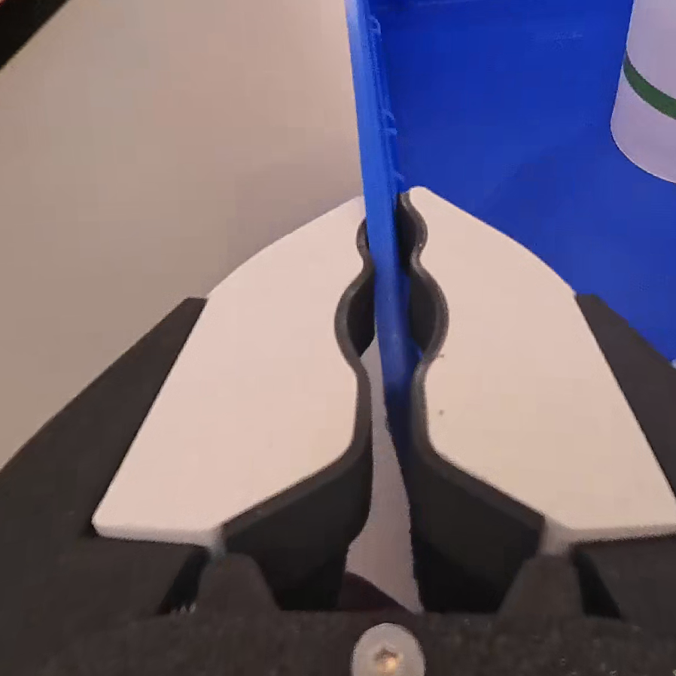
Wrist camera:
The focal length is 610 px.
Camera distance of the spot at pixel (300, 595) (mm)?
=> 215 mm
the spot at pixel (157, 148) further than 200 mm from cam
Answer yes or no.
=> yes
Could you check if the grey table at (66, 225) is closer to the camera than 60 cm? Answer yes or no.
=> yes
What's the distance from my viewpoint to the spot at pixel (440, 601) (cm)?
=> 20.4 cm
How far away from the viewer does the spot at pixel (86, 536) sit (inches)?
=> 2.7 in
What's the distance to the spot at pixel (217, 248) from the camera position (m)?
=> 0.323 m
